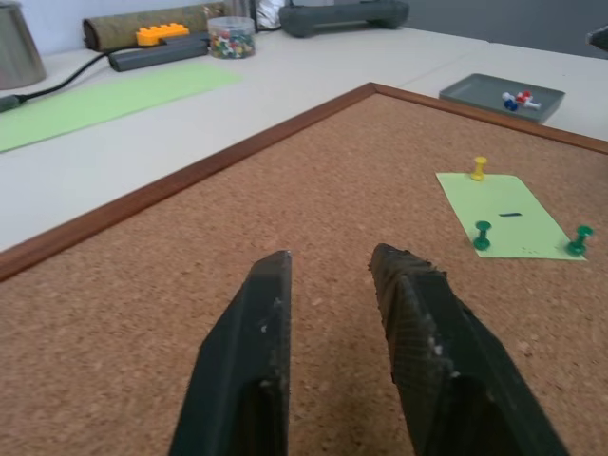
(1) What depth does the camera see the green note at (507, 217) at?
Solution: About 196 millimeters
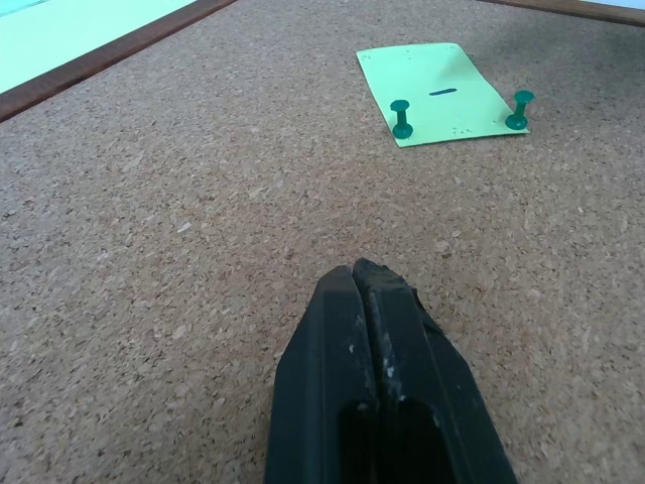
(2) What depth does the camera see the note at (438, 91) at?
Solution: About 171 millimeters
